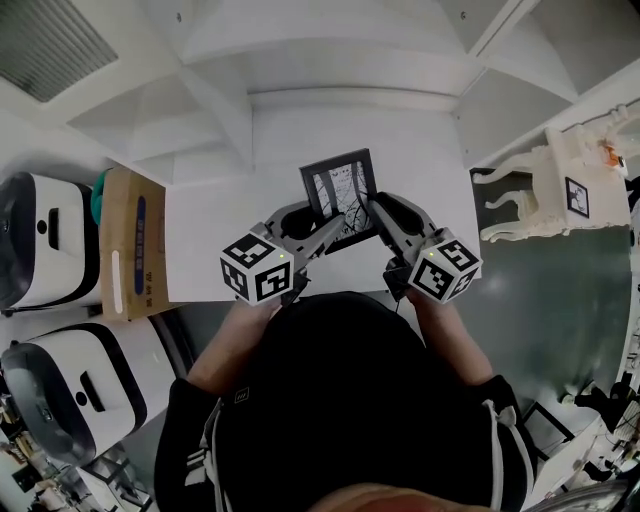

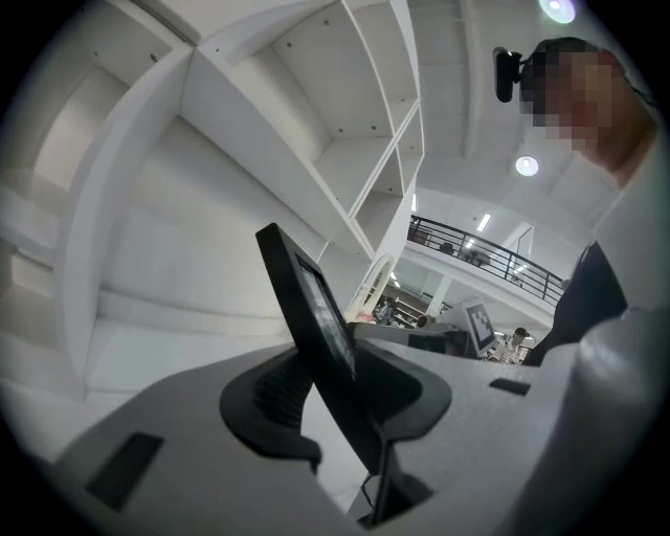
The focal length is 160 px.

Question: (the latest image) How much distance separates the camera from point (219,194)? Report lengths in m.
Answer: ~0.337 m.

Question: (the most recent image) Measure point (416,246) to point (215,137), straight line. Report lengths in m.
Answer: ~4.328 m.

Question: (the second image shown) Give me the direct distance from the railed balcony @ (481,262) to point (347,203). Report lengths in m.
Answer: ~5.129 m.

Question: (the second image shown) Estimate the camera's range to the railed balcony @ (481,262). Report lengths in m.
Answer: ~3.523 m.

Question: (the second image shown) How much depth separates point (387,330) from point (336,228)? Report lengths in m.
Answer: ~0.338 m.

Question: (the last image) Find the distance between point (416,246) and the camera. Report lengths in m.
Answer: ~3.859 m.

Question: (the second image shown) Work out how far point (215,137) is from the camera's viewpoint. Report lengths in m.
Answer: ~0.239 m.

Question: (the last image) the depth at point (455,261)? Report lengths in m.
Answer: ~3.415 m.

